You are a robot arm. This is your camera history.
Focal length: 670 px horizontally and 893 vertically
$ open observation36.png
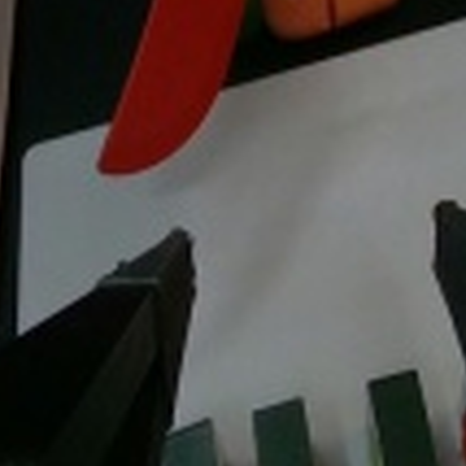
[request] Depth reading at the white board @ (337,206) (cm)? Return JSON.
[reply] {"answer_cm": 33.1}
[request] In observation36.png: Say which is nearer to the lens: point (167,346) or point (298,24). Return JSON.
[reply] {"answer": "point (167,346)"}
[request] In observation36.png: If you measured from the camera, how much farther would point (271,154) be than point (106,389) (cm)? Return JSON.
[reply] {"answer_cm": 25.7}
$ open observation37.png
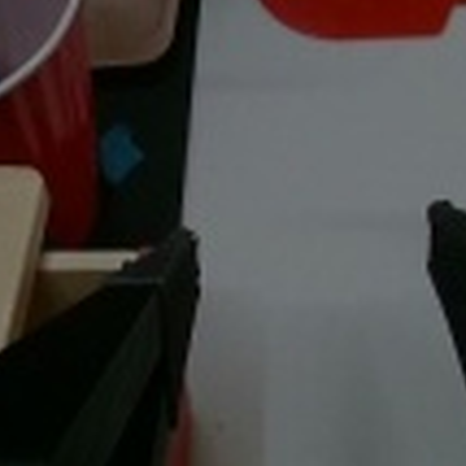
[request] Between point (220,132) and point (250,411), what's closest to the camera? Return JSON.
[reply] {"answer": "point (250,411)"}
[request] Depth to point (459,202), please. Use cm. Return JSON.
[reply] {"answer_cm": 31.3}
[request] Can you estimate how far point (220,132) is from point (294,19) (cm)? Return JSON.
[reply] {"answer_cm": 7.4}
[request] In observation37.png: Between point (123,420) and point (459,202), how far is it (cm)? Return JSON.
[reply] {"answer_cm": 24.8}
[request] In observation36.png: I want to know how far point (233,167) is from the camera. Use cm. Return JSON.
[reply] {"answer_cm": 35.1}
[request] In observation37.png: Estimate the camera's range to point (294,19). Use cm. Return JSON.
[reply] {"answer_cm": 37.6}
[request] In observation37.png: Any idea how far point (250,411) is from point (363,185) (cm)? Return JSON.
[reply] {"answer_cm": 10.1}
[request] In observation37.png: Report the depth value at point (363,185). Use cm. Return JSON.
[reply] {"answer_cm": 32.3}
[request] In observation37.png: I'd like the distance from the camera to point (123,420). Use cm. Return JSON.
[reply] {"answer_cm": 10.0}
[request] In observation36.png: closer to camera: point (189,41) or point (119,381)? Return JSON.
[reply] {"answer": "point (119,381)"}
